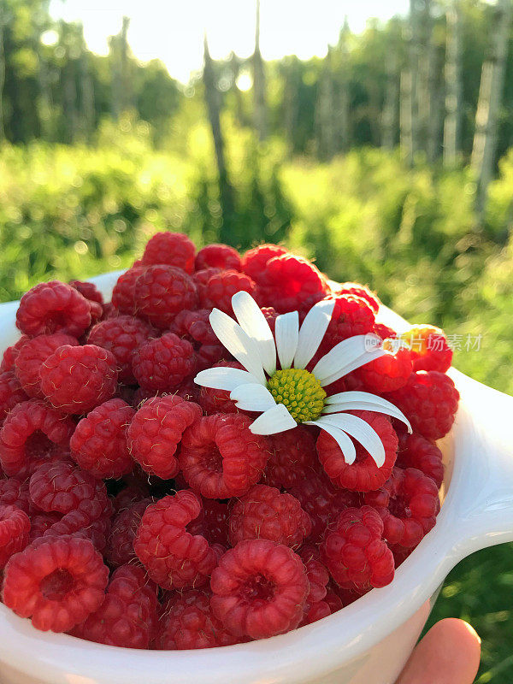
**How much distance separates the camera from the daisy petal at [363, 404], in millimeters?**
Around 152 mm

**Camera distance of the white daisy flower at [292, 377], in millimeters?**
Around 156 mm

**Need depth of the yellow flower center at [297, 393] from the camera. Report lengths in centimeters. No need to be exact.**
Around 15 cm

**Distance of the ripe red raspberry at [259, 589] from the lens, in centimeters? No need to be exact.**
Around 14 cm

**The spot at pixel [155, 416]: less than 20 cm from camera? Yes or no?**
Yes

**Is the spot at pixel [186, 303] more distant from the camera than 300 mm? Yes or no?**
No

